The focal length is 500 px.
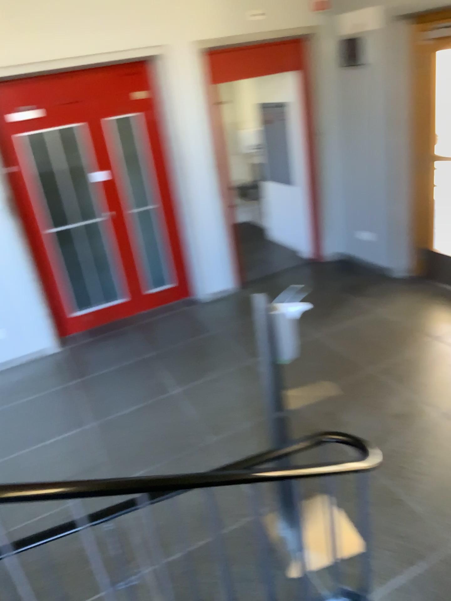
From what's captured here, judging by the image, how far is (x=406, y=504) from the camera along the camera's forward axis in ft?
8.55

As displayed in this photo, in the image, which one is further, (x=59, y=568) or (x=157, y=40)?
(x=157, y=40)

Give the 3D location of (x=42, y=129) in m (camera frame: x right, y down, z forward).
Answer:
(-1.60, -1.45, 4.43)

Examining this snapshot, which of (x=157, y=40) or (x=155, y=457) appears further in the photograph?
(x=157, y=40)

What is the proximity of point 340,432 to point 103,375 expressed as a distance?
210 centimetres

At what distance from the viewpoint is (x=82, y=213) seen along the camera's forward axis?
478 centimetres

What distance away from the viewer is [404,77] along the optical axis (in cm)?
447

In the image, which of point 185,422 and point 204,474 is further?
point 185,422

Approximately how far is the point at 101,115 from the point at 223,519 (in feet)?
11.8

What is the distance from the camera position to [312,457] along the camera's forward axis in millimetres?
2693

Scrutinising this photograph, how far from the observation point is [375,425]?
3197 millimetres

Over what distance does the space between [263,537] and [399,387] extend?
152 cm

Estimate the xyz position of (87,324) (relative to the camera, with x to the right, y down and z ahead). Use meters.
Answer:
(-1.35, 0.30, 4.96)

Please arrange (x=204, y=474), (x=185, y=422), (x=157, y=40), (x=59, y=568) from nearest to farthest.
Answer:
1. (x=204, y=474)
2. (x=59, y=568)
3. (x=185, y=422)
4. (x=157, y=40)

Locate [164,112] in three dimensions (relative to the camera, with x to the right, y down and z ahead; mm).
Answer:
(-558, -1685, 4688)

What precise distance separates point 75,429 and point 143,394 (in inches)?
22.2

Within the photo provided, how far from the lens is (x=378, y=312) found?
15.0 ft

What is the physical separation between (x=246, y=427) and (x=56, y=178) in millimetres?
2857

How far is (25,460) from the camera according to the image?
3.41 m

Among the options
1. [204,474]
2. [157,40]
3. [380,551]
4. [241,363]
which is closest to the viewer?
[204,474]

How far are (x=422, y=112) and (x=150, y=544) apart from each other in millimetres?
4005

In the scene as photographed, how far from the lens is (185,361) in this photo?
4.27 metres

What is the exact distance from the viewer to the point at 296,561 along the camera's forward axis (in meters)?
2.37
